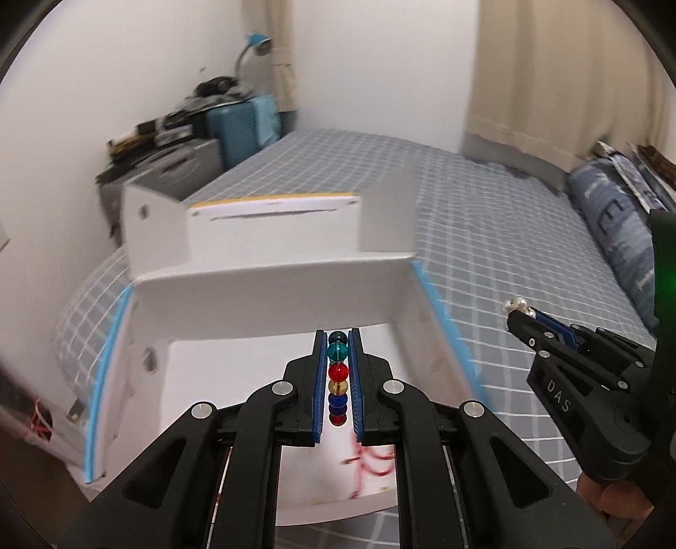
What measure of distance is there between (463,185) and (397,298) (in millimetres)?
751

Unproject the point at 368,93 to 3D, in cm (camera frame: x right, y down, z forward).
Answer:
(14.7, -85.3, 98.4)

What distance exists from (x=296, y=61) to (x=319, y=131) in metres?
0.418

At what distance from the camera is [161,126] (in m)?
0.686

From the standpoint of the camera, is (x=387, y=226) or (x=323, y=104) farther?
(x=323, y=104)

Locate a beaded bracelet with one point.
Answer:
(338, 380)

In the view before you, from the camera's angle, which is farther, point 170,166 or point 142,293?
point 170,166

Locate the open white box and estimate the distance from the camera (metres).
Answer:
(271, 296), 0.289 metres

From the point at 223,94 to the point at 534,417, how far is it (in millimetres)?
1346

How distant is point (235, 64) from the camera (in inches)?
36.06

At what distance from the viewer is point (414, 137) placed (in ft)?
3.461

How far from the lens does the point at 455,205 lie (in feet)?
2.395

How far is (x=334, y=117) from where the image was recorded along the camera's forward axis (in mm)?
1112

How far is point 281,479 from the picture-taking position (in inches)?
8.05

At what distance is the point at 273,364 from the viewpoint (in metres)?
0.308

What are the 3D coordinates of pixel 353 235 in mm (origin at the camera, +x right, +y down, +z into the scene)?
(33, -81, 504)

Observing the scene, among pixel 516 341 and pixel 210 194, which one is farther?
pixel 210 194

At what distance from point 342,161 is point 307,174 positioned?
0.583 ft

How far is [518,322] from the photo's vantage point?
0.153 meters
